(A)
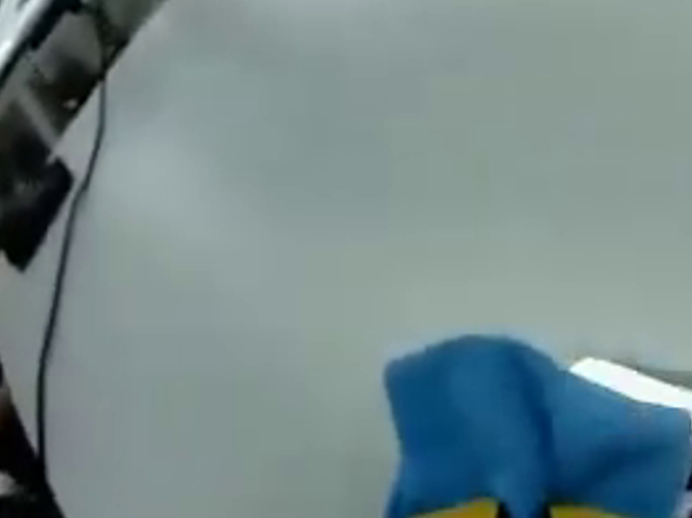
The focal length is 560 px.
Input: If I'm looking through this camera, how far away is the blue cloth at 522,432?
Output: 4.3 inches
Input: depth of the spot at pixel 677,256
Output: 5.2 inches
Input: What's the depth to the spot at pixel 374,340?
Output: 7.1 inches
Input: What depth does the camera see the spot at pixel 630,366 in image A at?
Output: 5.0 inches
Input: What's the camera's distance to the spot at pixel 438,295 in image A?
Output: 6.8 inches
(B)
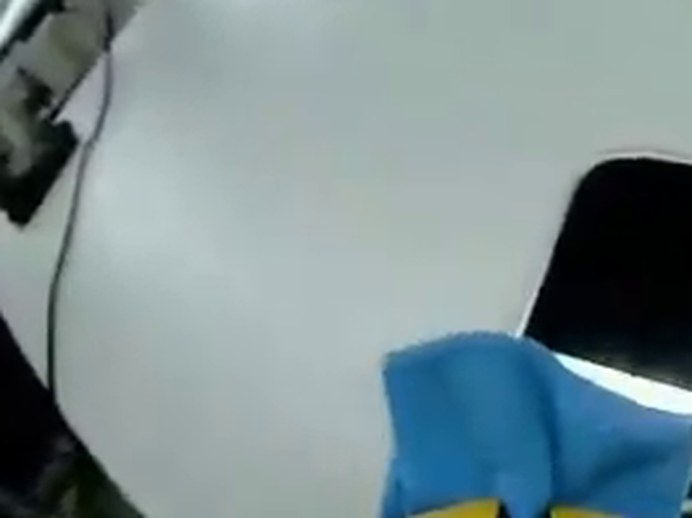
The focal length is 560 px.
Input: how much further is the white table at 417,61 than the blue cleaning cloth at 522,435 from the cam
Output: 5.1 inches
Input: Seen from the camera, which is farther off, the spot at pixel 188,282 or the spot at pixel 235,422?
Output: the spot at pixel 188,282
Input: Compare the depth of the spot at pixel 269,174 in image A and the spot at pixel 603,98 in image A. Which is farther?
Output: the spot at pixel 269,174 in image A
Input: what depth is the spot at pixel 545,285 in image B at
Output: 5.9 inches
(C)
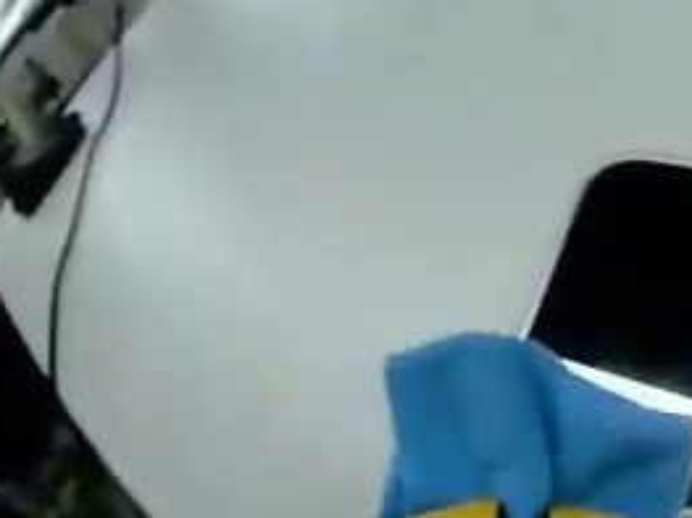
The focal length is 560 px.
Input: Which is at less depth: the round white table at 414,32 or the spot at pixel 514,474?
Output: the spot at pixel 514,474
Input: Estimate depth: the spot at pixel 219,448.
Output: 7.7 inches
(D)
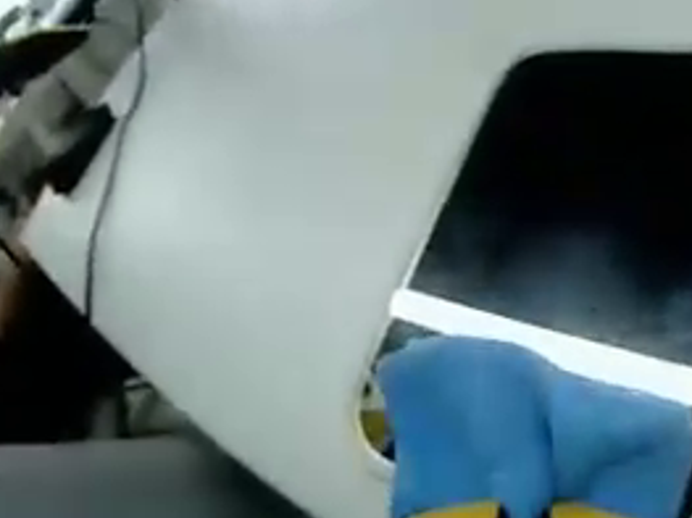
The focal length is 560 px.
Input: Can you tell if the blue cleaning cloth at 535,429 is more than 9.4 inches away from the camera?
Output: no
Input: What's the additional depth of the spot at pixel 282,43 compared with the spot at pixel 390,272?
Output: 6.1 inches
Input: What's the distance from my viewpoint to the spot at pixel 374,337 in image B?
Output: 7.0 inches
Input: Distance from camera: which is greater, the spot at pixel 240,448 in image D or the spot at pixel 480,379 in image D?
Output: the spot at pixel 240,448 in image D
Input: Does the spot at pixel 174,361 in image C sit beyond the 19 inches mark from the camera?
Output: no
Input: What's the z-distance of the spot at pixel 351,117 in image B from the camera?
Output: 9.5 inches
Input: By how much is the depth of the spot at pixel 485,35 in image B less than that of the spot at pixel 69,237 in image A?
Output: 6.3 inches
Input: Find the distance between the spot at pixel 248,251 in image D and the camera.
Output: 10.0 inches
